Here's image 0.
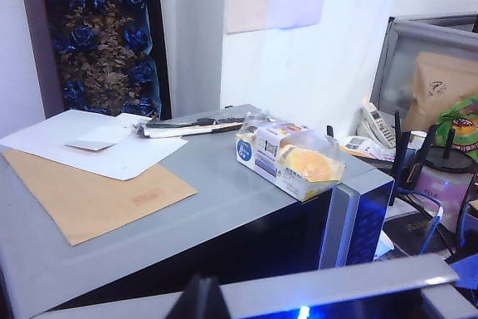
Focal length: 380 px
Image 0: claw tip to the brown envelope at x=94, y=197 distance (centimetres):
35
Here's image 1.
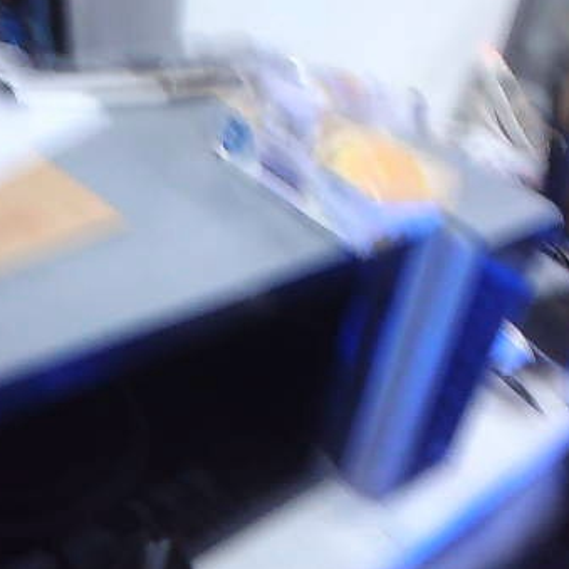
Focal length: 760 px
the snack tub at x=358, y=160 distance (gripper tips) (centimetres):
32
